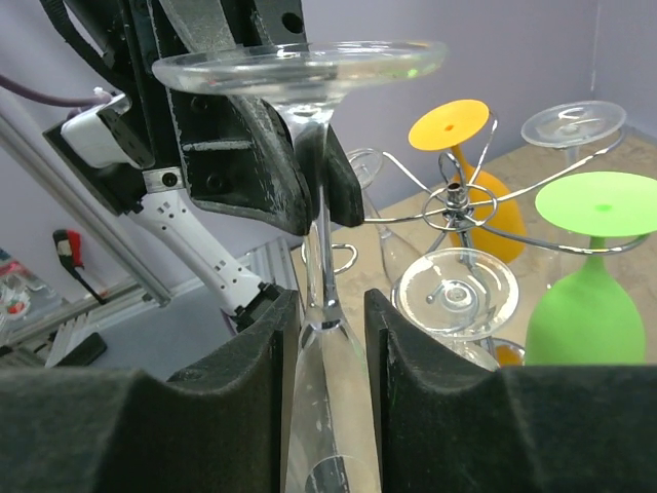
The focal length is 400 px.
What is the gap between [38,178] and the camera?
0.700 m

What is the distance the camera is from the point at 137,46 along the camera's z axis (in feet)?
0.506

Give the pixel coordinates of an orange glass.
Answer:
(463, 125)

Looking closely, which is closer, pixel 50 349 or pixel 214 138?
pixel 214 138

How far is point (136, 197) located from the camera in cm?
49.5

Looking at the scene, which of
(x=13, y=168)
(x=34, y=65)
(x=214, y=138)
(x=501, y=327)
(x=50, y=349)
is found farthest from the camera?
(x=50, y=349)

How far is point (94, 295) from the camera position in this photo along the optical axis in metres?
1.063

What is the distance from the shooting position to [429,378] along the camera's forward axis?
6.7 cm

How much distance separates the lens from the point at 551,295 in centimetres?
29.7

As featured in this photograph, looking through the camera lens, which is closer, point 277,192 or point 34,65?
point 277,192

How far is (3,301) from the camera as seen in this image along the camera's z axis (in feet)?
3.968

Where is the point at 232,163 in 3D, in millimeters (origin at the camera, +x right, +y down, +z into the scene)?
(-40, -34, 155)

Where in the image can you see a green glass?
(588, 308)

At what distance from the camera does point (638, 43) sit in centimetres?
71.2

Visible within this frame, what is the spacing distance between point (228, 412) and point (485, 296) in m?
0.205

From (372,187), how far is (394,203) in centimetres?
7.1

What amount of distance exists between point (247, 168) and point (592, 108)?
28.6 cm

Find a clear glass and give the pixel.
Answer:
(457, 294)

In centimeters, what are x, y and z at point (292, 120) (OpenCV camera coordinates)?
(-1.2, -3.7, 11.5)

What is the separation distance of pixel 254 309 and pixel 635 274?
544mm
